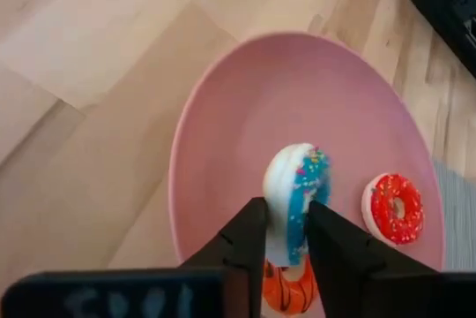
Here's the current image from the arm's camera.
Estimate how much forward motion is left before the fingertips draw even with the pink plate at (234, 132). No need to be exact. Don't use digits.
five centimetres
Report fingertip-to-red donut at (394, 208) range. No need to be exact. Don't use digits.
eleven centimetres
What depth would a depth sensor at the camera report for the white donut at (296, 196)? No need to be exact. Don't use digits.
ten centimetres
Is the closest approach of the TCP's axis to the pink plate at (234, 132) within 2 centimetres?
nope
